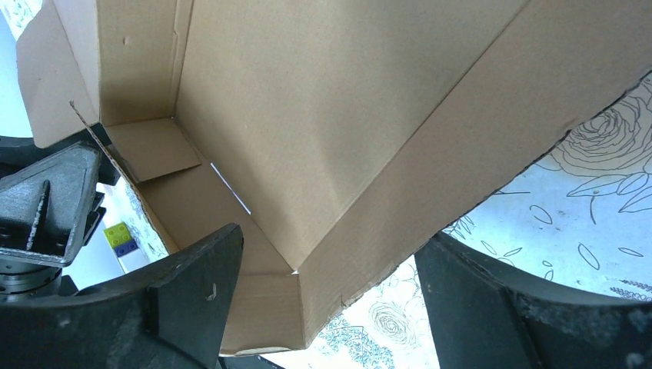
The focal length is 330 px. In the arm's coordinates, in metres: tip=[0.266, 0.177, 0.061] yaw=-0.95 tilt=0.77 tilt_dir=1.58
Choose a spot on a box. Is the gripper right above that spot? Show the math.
Box: pixel (365, 111)
Where the gripper would land: (373, 197)
Error right in the image ≈ -0.013 m
Error up in the image ≈ 0.042 m
Image right, in the arm's axes = (cos(yaw), sin(yaw)) = (cos(-0.95), sin(-0.95)) = (0.582, -0.813)
Image up, in the arm's axes = (-sin(yaw), cos(yaw)) = (0.813, 0.582)
Move = error right * image right + error up * image up = -0.013 * (0.582, -0.813) + 0.042 * (0.813, 0.582) = (0.027, 0.035) m
New position = tip + move = (0.266, 0.177) + (0.027, 0.035) = (0.293, 0.212) m
Distance to move = sqrt(0.027^2 + 0.035^2) = 0.044 m
Lined up (within 0.02 m)? 0.044 >= 0.02, so no
